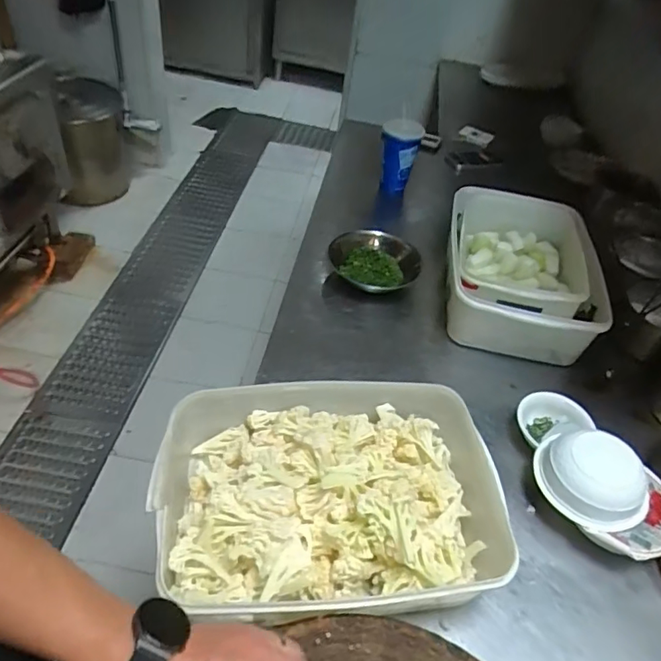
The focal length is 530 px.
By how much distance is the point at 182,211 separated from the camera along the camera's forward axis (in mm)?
2256

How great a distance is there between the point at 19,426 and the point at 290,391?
1240mm

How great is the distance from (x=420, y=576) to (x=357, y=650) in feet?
0.373

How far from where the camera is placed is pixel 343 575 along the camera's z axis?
59.2cm

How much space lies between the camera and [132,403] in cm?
166.4

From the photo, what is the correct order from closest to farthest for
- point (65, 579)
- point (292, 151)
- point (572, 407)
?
1. point (65, 579)
2. point (572, 407)
3. point (292, 151)

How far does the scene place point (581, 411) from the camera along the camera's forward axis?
814 mm

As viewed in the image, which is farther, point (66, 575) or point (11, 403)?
point (11, 403)

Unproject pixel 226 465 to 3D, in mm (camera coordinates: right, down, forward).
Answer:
(-134, 175, 681)

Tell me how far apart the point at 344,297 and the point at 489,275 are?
11.90 inches

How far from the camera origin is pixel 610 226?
45.75 inches

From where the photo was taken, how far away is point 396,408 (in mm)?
728

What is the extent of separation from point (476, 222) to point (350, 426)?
60.7cm

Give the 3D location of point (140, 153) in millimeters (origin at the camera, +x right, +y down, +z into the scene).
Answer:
(-763, -710, 2118)

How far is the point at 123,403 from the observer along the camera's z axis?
5.491 feet

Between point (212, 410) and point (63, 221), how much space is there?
177.8 centimetres

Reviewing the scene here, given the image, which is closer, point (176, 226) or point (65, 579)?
point (65, 579)

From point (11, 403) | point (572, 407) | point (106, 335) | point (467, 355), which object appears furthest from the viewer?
point (106, 335)

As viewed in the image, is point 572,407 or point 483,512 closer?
point 483,512

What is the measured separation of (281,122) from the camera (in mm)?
2732

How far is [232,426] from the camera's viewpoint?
71.9cm

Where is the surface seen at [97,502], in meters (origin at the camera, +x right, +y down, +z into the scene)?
(-0.648, 0.479, 1.471)

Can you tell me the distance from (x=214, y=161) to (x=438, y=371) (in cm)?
191.1
